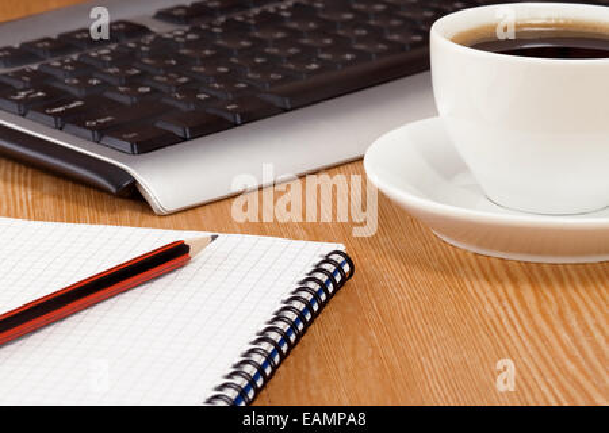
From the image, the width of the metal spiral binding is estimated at 1.2 centimeters.
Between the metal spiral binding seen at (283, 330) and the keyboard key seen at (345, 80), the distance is 19.5 centimeters.
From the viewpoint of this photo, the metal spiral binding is 53.1 centimeters away.
